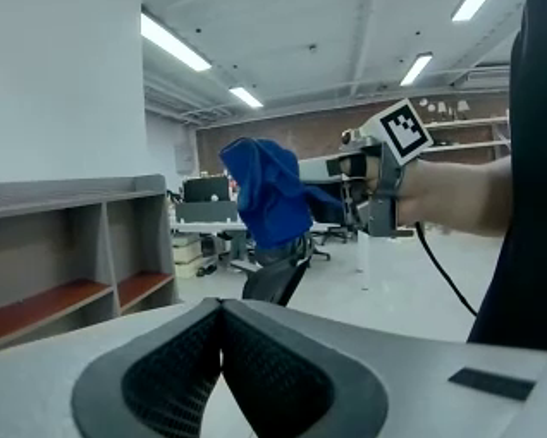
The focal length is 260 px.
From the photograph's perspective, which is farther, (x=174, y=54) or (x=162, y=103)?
(x=162, y=103)

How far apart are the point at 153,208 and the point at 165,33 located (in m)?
1.677

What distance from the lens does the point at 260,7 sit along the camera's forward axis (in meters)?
2.078

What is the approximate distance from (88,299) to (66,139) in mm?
408

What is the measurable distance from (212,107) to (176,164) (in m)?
1.238

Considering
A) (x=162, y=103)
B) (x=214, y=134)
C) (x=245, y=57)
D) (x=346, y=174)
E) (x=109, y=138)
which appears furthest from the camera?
(x=214, y=134)

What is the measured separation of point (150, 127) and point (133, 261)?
12.394 feet

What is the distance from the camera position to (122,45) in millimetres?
674

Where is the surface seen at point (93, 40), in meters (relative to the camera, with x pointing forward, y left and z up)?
(0.546, 0.534, 0.540)

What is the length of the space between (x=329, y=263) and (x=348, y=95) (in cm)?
323.3

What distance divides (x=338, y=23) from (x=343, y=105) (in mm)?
2251

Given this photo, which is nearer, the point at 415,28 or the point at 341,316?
the point at 341,316

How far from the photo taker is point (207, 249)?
3.877 m

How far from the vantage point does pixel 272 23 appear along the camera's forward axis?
2397 millimetres

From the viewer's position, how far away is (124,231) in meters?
0.737

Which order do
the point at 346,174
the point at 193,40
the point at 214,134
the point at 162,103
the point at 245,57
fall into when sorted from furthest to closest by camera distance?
the point at 214,134, the point at 162,103, the point at 245,57, the point at 193,40, the point at 346,174

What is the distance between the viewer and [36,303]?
408 millimetres

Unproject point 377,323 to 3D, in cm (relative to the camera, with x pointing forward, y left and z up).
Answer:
(216.0, -87.8, -88.2)

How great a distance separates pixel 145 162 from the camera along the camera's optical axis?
0.834 meters

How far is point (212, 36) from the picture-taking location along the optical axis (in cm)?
247.1

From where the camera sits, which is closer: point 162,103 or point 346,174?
point 346,174

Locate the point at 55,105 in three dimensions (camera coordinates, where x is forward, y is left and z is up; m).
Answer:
(0.461, 0.538, 0.272)

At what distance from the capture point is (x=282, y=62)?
3468 millimetres
